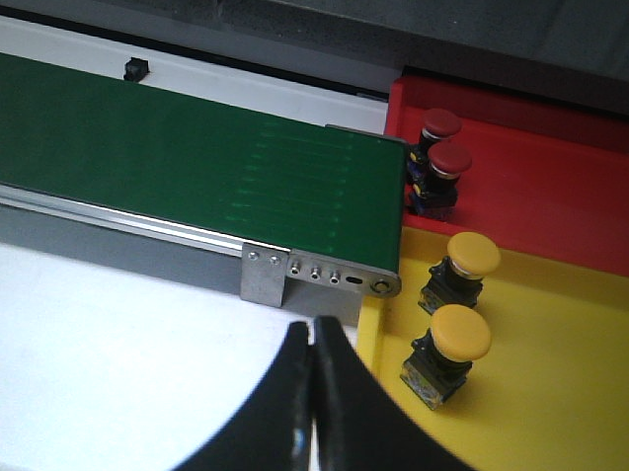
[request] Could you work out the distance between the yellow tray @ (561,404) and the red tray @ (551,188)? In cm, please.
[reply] about 25.2 cm
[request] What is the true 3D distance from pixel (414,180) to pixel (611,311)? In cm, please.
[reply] about 20.1 cm
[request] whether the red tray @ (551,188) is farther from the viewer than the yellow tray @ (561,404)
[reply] yes
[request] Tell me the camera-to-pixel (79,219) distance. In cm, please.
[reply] about 34.8 cm
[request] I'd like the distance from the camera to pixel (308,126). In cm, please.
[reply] about 43.0 cm
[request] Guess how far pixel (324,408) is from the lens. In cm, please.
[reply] about 8.6 cm
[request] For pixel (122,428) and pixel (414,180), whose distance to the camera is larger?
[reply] pixel (414,180)
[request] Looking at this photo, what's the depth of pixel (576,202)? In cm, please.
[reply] about 51.6 cm
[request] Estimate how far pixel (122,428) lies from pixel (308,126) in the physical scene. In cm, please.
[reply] about 27.4 cm
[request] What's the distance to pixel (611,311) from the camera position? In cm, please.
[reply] about 42.4 cm
